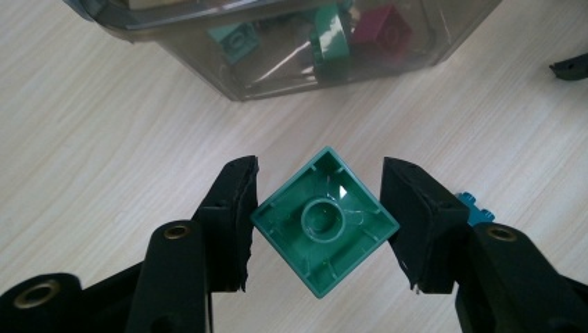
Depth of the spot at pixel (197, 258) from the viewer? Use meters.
0.062 meters
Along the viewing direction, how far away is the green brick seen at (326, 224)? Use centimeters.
9.5 centimeters
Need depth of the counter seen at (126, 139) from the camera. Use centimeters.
26.4 centimeters
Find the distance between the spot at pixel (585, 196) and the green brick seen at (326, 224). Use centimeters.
22.4 centimeters
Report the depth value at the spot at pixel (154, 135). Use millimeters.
261 millimeters
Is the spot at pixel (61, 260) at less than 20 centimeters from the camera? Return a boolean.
False
